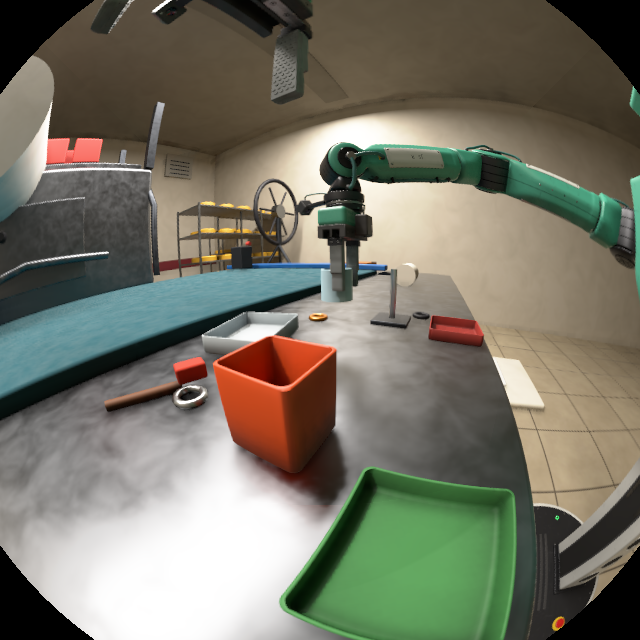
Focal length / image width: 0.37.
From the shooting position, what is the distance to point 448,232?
10.297ft

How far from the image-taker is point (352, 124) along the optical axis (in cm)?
326.4

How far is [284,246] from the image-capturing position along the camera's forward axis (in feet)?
15.218

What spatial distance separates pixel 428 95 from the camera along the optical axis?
2404mm

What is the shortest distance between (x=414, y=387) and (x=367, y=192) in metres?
4.044

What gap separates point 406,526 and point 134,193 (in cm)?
236.7

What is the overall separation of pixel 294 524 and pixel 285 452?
0.058 meters

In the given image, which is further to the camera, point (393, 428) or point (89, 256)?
point (89, 256)

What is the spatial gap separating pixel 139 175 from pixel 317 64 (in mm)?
2904

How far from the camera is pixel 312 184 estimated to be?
3.985 m

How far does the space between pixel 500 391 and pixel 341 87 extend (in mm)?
4562

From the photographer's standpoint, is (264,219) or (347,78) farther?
(264,219)

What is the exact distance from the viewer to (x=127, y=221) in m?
1.364

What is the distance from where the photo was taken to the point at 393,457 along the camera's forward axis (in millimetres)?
181

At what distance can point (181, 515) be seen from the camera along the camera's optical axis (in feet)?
0.368

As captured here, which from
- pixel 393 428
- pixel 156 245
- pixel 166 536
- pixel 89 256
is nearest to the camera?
pixel 166 536

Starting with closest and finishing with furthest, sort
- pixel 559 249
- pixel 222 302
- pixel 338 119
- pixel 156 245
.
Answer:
pixel 222 302, pixel 156 245, pixel 559 249, pixel 338 119

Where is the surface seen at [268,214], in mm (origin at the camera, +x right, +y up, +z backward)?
(-962, 1972, -4038)

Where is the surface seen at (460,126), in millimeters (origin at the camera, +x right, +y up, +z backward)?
(2298, 3164, -2435)

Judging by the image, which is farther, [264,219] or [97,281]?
[264,219]

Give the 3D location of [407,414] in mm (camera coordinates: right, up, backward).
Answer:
(99, -107, -240)

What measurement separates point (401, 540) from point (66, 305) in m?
1.892

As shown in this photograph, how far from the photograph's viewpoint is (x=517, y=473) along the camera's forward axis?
0.126 meters
